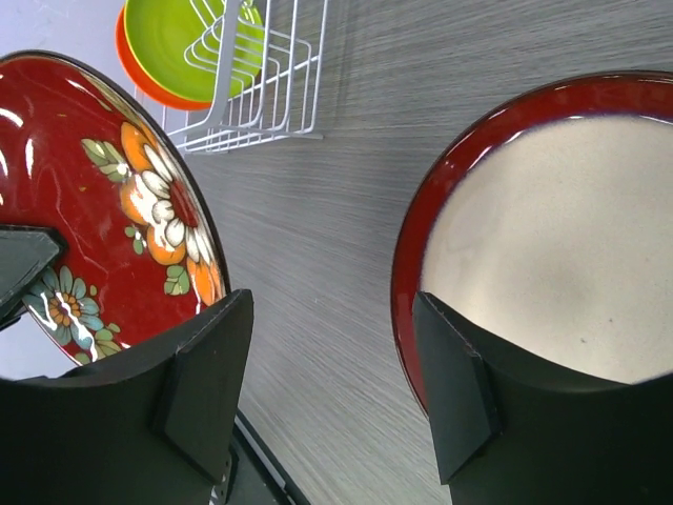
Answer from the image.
Which side edge of the image, left or right, would the orange plate at (x=150, y=88) reach first if pushed sideways along the shortest route out?
left
Which edge of the photo, right or left, is the orange plate at (x=150, y=88) nearer to?
left
